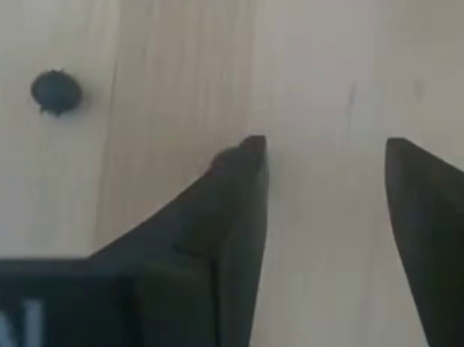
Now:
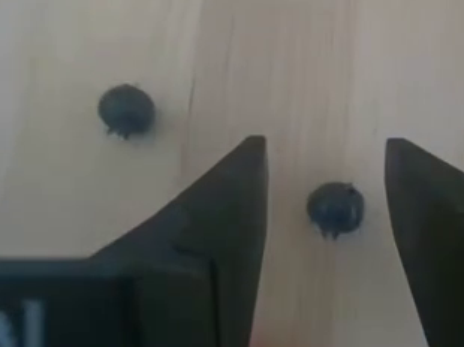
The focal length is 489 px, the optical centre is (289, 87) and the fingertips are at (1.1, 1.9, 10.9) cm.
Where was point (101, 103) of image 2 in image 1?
[33, 86]
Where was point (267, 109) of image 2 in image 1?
[178, 90]
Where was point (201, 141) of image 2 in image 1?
[123, 119]
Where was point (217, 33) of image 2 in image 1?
[135, 23]
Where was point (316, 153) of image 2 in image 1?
[221, 126]
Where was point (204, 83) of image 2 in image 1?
[124, 67]
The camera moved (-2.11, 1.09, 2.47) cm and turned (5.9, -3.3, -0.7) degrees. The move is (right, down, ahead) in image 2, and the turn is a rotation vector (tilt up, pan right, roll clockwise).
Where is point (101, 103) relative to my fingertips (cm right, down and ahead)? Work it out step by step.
In image 1: (33, 86)
Lens distortion: small
With the camera's turn undone = (33, 86) rotated by (-5.9, 3.3, 0.7) degrees = (67, 133)
Shift in x = 67 - 101 = -34 px
Pixels from centre = 67 - 289 = -222 px
Depth = (focal length * move right - pixels from centre * move ahead) / shift = (489 * (-2.11) - (-222) * 2.47) / (-34) = (-1031.79 - (-548.34)) / (-34) = -483.45 / (-34) = 14.2 cm
Right of the camera = (x - centre x) * depth / focal length = (101 - 289) * 14.2 / 489 = -5.5 cm
Down from the camera = (y - centre y) * depth / focal length = (103 - 87) * 14.2 / 489 = 0.5 cm
Offset = (right, down, depth) - fingertips = (-5.5, 0.5, 14.2) - (1.1, 1.9, 10.9) = (-6.6, -1.4, 3.3) cm
Would the fingertips close on that exact spot? no
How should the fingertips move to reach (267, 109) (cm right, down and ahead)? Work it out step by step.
In image 1: (178, 90)
Lens distortion: small
With the camera's turn undone = (178, 90) rotated by (-5.9, 3.3, 0.7) degrees = (206, 139)
Shift in x = 206 - 267 = -61 px
Pixels from centre = 206 - 289 = -83 px
Depth = (focal length * move right - pixels from centre * move ahead) / shift = (489 * (-2.11) - (-83) * 2.47) / (-61) = (-1031.79 - (-205.01)) / (-61) = -826.78 / (-61) = 13.6 cm
Right of the camera = (x - centre x) * depth / focal length = (267 - 289) * 13.6 / 489 = -0.6 cm
Down from the camera = (y - centre y) * depth / focal length = (109 - 87) * 13.6 / 489 = 0.6 cm
Offset = (right, down, depth) - fingertips = (-0.6, 0.6, 13.6) - (1.1, 1.9, 10.9) = (-1.7, -1.3, 2.7) cm
Would the fingertips close on that exact spot? no
